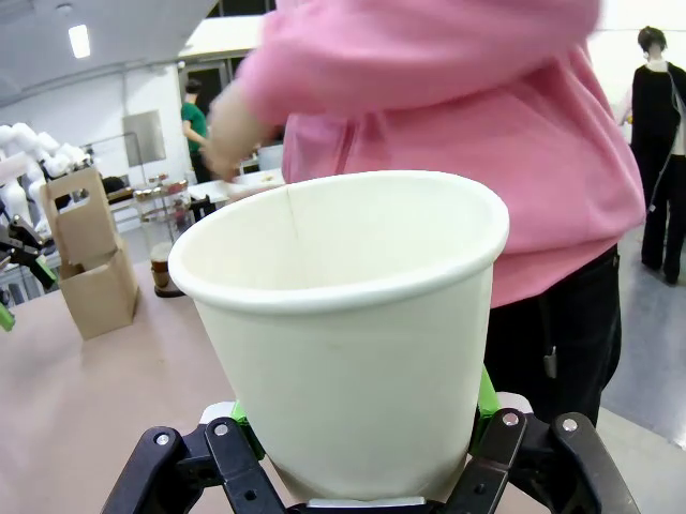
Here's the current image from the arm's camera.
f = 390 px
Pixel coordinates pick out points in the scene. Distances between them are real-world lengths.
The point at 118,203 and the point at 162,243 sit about 62.5 inches from each other.
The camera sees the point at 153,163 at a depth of 218.4 inches.
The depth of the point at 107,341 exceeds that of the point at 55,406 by 5.1 inches.
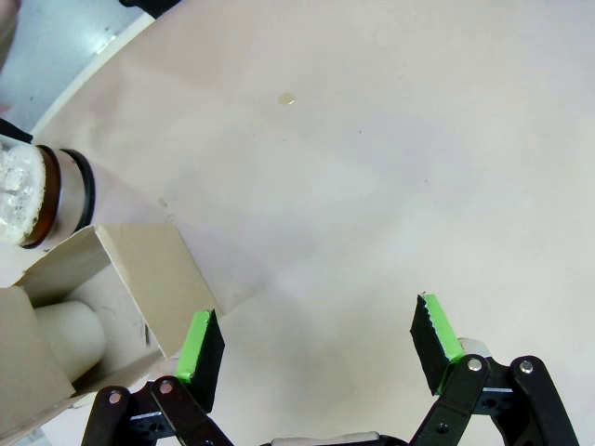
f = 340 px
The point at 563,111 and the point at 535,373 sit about 10.1 inches from each other.
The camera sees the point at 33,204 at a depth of 7.9 inches.
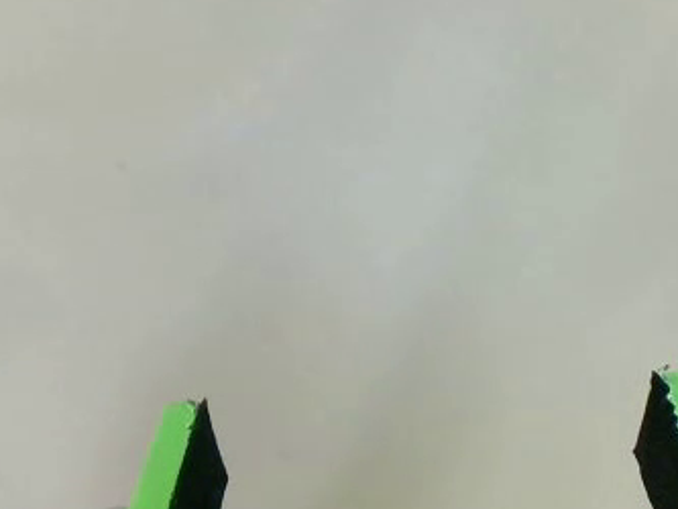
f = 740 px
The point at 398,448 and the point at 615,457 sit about 4.6 inches from each other.
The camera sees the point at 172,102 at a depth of 13.1 inches.
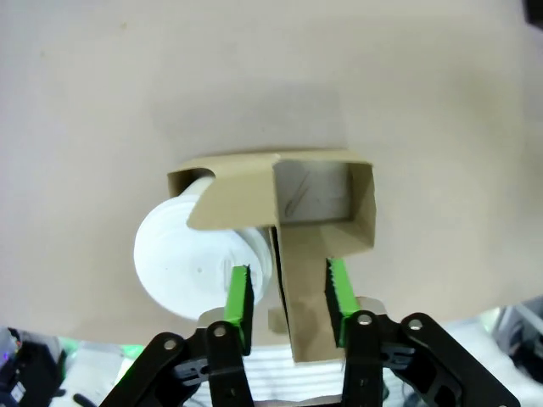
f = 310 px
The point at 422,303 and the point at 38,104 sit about 23.9 inches from each other.
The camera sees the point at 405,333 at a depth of 3.7 inches.
